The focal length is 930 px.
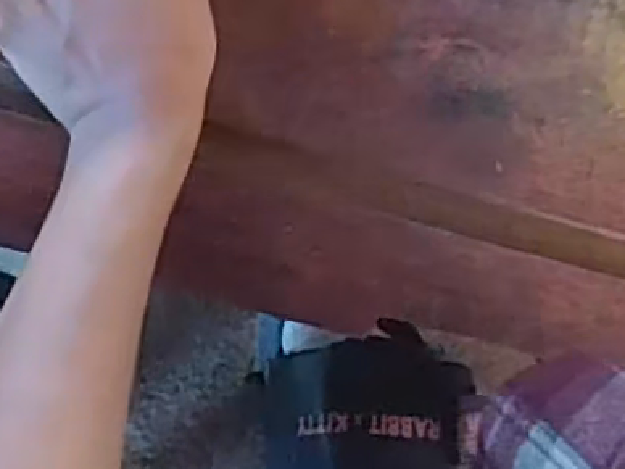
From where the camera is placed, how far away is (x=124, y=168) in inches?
13.18

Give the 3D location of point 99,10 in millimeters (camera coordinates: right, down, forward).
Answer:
(-80, -83, 335)

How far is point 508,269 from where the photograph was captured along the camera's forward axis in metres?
0.43

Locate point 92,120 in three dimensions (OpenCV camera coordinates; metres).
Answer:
(-0.086, -0.045, 0.354)

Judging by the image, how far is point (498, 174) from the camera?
1.380 ft

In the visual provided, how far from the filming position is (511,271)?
1.399 feet

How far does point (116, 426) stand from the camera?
1.043ft

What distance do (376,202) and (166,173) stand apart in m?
0.11

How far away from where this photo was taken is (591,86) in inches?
16.92

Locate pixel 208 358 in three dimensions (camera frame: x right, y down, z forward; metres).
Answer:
(-0.065, 0.074, 0.578)

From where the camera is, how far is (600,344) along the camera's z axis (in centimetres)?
43.7

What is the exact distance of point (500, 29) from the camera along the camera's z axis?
1.377ft

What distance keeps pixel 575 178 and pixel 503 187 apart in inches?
1.35

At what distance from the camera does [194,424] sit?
1.891 feet

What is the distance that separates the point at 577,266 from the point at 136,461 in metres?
0.29

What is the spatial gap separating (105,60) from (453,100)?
0.16 meters
